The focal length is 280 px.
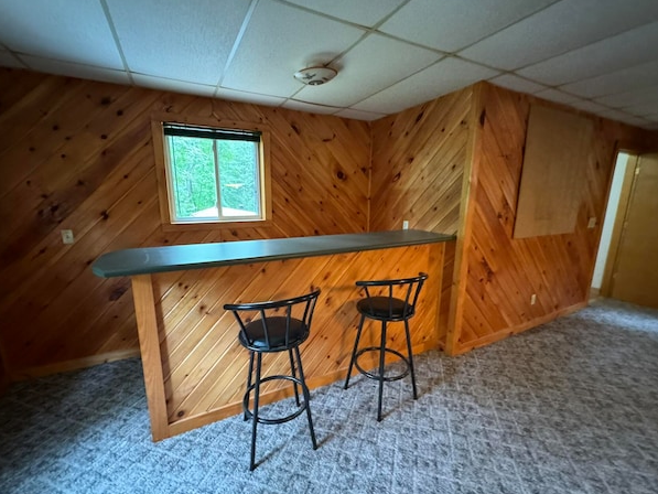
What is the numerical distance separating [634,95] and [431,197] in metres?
1.92

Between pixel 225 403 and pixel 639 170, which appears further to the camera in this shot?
pixel 639 170

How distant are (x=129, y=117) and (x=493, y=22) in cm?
277

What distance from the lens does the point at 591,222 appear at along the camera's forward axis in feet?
11.9

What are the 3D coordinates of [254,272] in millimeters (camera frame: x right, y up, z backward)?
(-500, -174, -1835)

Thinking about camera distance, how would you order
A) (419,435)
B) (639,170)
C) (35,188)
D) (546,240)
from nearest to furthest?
1. (419,435)
2. (35,188)
3. (546,240)
4. (639,170)

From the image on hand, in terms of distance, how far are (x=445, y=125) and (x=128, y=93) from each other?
2.83 m

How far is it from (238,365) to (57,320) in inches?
69.6

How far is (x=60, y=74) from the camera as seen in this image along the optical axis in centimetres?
215

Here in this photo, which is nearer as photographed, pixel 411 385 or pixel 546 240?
pixel 411 385

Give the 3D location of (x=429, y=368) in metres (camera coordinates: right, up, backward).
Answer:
(0.88, -1.08, -2.49)

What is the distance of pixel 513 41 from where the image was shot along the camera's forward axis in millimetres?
1728

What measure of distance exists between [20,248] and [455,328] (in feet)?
12.4

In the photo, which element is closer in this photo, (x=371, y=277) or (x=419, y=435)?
(x=419, y=435)

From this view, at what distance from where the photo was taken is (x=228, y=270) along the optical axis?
1.76m

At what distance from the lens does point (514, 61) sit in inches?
78.1

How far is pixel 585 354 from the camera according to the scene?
2774mm

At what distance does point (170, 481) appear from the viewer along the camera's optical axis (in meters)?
1.45

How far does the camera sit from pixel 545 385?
7.53ft

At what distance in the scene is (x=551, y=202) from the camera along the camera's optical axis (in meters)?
3.08

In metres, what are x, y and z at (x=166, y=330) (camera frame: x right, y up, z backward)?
(-0.98, -0.50, -1.65)

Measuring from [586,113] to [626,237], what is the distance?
2.23 meters

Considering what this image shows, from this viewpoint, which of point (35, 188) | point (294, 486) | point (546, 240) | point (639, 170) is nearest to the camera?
point (294, 486)
